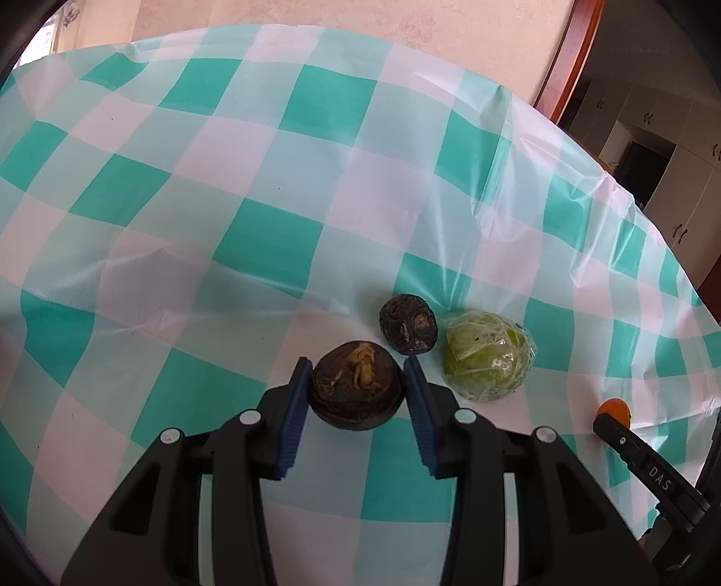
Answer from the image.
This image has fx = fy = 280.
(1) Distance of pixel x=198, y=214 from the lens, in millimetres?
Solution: Roughly 143 millimetres.
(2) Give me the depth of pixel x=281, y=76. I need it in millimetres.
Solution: It's about 153 millimetres away.
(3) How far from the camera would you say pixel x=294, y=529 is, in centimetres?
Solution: 8.7 centimetres or so.
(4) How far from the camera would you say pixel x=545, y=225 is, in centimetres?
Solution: Pixel x=545, y=225 sits about 19.4 centimetres away.
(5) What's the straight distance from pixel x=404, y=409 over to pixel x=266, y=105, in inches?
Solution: It's about 8.8 inches.
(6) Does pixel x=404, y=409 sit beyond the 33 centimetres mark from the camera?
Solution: no
